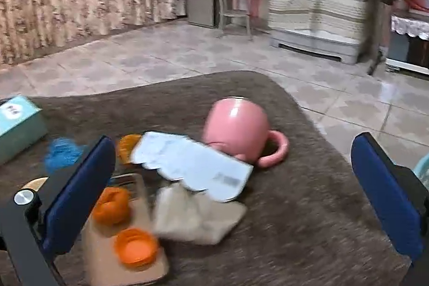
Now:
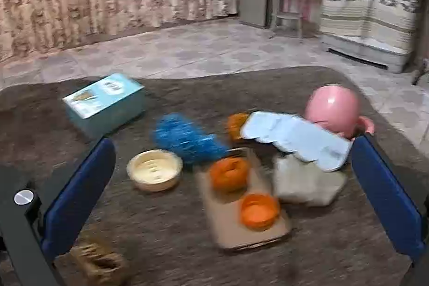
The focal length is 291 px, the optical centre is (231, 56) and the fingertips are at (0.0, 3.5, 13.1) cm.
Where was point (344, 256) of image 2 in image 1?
out of view
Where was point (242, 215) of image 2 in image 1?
[120, 252]
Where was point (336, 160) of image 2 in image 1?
[232, 188]
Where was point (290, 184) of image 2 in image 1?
[169, 220]
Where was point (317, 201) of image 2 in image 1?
[203, 239]
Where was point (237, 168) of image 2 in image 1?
[114, 200]
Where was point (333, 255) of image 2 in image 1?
out of view
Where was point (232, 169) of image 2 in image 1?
[109, 201]
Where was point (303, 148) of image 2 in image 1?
[190, 176]
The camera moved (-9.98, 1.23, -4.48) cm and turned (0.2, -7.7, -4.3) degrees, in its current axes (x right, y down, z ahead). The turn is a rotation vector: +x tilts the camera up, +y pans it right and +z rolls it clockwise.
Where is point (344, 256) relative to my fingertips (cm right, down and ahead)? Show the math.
In image 1: out of view, so can't triangulate
Depth: about 21.5 cm
Right of the camera: about 11.0 cm
Down from the camera: about 19.3 cm
Offset = (right, down, depth) - fingertips = (11.0, 19.3, 21.5) - (0.0, 3.5, 13.1) = (11.0, 15.8, 8.4) cm
Is that point where the fingertips would close? no
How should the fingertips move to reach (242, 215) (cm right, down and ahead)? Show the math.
In image 1: (120, 252)
Lens distortion: too large to triangulate
Depth: about 26.5 cm
Right of the camera: about 1.2 cm
Down from the camera: about 16.2 cm
Offset = (right, down, depth) - fingertips = (1.2, 16.2, 26.5) - (0.0, 3.5, 13.1) = (1.2, 12.7, 13.4) cm
Is that point where the fingertips would close? no
